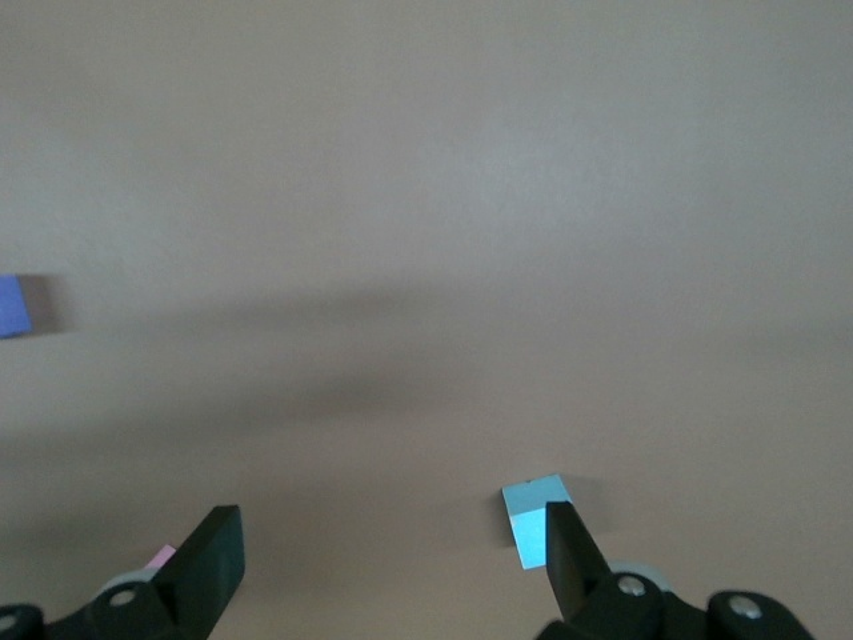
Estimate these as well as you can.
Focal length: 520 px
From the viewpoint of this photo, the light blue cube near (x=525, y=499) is 512mm away.
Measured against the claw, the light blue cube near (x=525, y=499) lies right.
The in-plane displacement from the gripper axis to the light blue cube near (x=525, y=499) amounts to 109mm right and 156mm down.
